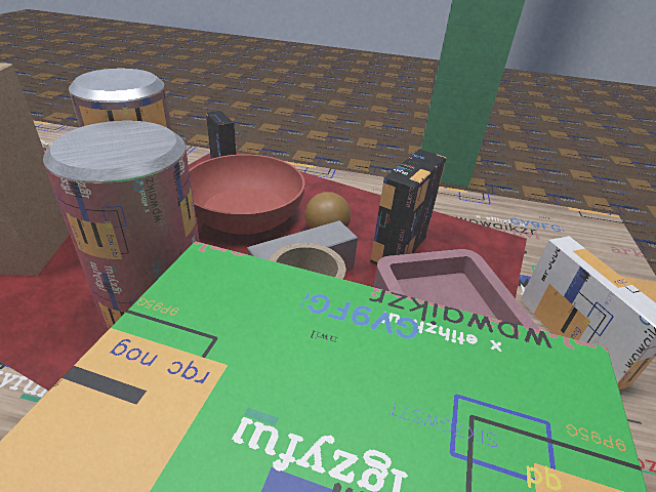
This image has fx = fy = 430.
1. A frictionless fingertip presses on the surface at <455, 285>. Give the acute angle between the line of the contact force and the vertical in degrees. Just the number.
0
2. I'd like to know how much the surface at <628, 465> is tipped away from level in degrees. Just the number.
0
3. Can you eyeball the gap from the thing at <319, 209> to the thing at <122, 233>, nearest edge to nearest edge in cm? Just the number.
9.9
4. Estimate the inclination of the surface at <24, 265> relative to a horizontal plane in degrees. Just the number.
90
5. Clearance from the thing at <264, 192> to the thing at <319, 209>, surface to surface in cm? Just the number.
0.7
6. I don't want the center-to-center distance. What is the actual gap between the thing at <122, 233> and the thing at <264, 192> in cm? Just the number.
4.7
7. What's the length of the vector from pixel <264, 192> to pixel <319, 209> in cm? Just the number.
9.1
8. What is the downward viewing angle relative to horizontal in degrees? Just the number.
37
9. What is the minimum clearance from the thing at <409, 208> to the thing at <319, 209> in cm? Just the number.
3.0
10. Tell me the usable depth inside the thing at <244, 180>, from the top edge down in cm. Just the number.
2.8
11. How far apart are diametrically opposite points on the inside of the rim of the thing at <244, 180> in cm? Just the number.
10.2
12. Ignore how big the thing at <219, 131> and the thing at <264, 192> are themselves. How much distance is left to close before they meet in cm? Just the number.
2.6
